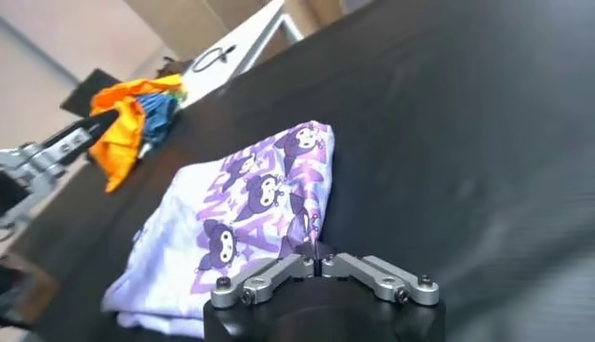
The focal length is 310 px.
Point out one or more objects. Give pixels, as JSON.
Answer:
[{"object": "shirt", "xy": [237, 223]}]

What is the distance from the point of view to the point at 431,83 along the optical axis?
27.0cm

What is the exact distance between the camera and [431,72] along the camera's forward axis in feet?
0.919

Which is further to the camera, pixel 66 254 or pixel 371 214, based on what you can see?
pixel 66 254

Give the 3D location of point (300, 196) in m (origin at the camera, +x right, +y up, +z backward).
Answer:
(0.001, -0.016, -0.241)

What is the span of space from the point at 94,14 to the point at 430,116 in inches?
156.20

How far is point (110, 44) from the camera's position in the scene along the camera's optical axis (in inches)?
125.79

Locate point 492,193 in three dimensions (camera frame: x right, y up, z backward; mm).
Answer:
(111, -10, -175)

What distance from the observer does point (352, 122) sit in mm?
308

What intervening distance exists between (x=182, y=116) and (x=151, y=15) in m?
1.931

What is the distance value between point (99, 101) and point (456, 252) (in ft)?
3.208

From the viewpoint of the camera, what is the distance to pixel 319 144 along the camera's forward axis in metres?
0.273

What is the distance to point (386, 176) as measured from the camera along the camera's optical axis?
236 mm

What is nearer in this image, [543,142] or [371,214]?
[543,142]

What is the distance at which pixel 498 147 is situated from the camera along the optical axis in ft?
0.626

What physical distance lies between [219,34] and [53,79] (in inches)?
68.97

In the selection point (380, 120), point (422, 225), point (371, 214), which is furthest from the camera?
point (380, 120)

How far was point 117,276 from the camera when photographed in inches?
17.16
